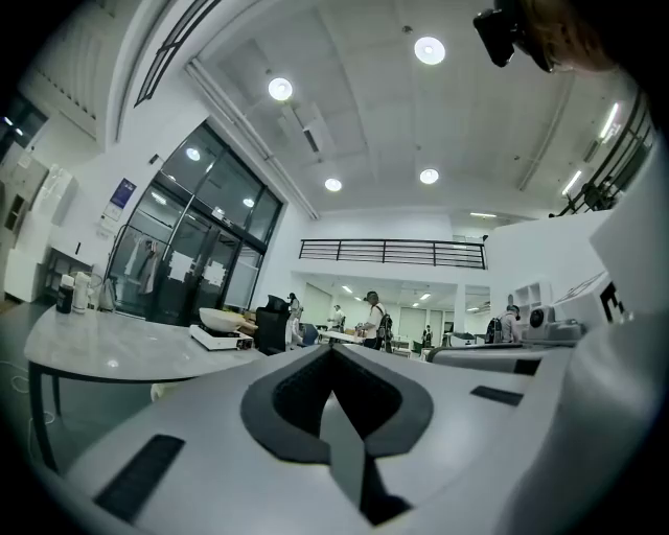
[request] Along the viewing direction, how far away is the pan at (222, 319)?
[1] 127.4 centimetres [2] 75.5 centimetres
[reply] [2]
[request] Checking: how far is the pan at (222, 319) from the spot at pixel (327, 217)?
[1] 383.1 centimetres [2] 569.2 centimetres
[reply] [2]
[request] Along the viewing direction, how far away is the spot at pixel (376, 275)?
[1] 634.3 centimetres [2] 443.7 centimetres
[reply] [2]
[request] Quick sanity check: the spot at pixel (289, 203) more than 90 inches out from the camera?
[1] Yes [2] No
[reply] [1]
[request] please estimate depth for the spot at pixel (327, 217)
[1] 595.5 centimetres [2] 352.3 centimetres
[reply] [1]
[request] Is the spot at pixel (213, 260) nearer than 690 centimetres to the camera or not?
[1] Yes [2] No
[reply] [1]
